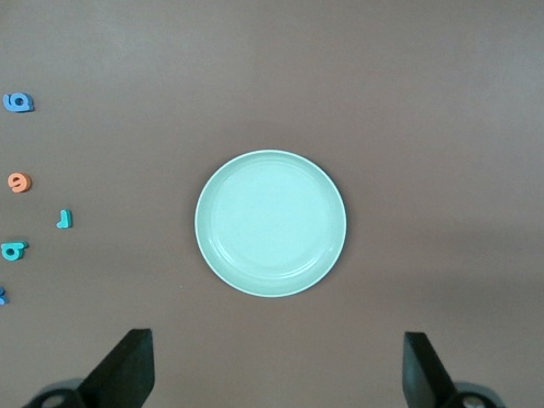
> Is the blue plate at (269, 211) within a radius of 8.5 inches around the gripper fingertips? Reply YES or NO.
NO
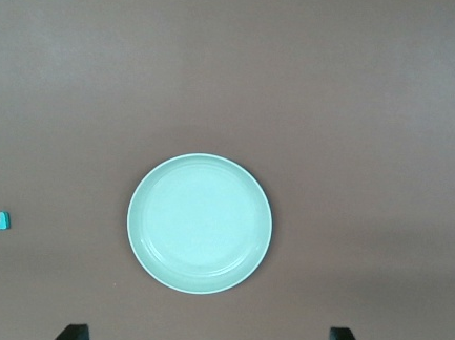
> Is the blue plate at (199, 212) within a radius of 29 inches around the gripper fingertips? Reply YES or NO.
YES
